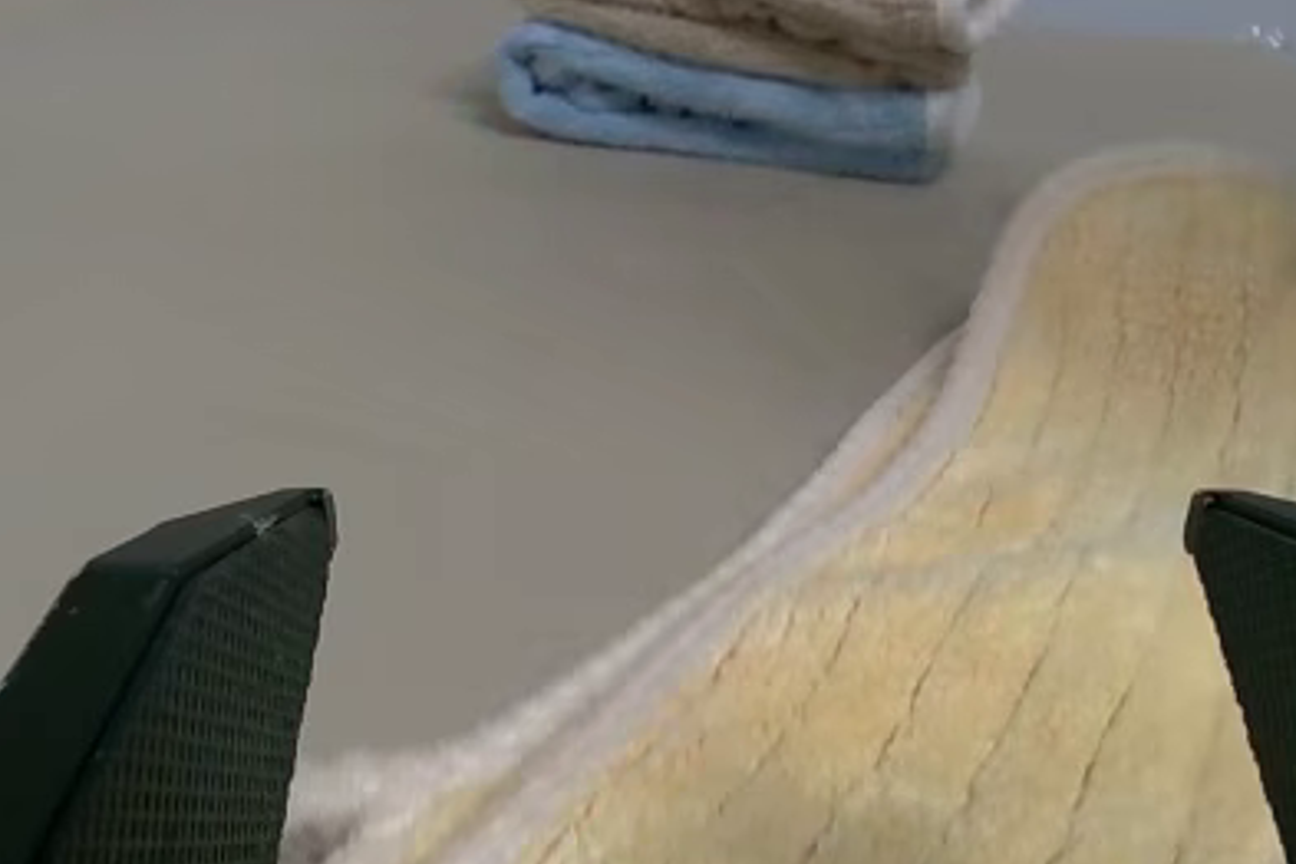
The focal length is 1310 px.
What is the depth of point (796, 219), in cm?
37.6
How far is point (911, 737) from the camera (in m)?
0.163
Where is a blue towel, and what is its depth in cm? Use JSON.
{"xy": [572, 84], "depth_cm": 42.1}
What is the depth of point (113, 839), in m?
0.065
